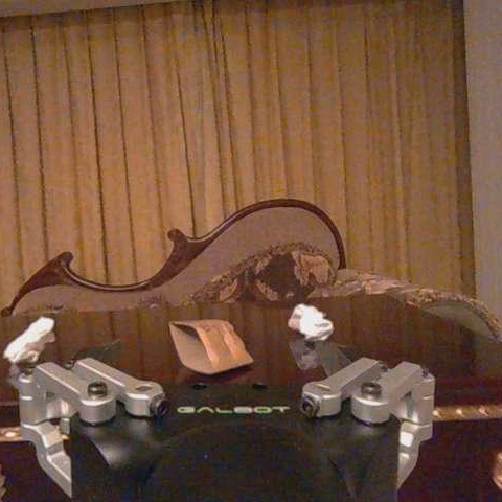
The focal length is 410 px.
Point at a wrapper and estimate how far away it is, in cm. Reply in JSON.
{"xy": [209, 346], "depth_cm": 43.6}
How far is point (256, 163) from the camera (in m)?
2.503
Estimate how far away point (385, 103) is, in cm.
247.5
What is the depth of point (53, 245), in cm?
258.0
